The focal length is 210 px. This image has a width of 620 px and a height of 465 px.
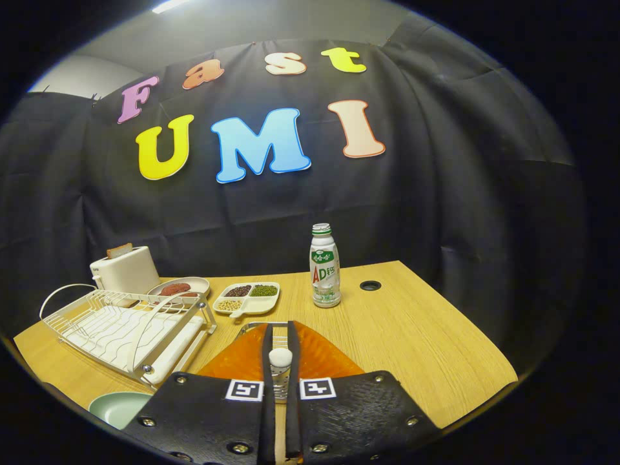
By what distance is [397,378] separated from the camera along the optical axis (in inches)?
7.95

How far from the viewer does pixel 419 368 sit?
21.0 centimetres

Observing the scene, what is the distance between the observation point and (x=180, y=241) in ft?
2.247

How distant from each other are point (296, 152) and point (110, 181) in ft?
2.753

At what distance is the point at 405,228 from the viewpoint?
2.454ft

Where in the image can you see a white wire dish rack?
(128, 327)

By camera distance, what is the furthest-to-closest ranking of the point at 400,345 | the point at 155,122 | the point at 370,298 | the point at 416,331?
1. the point at 155,122
2. the point at 370,298
3. the point at 416,331
4. the point at 400,345

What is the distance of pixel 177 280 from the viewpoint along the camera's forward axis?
22.18 inches

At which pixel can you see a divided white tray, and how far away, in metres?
[248,298], 0.462 metres

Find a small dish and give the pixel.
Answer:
(180,287)

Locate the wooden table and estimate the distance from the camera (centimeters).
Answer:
(413, 349), 25.8 centimeters

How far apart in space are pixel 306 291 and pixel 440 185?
0.649 meters

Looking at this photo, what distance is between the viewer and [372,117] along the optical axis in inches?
26.59

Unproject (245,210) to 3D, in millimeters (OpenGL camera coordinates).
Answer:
(-218, 86, -692)

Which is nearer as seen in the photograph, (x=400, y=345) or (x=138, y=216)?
(x=400, y=345)

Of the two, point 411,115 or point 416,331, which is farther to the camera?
point 411,115

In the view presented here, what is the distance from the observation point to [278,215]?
704 mm

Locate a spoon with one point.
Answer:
[280,360]

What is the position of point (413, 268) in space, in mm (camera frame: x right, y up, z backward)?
(415, -157, -765)

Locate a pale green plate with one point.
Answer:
(119, 408)

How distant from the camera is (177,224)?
0.675 meters

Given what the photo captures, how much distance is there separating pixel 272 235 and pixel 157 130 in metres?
0.708

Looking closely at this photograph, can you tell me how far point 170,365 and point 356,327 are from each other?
324mm
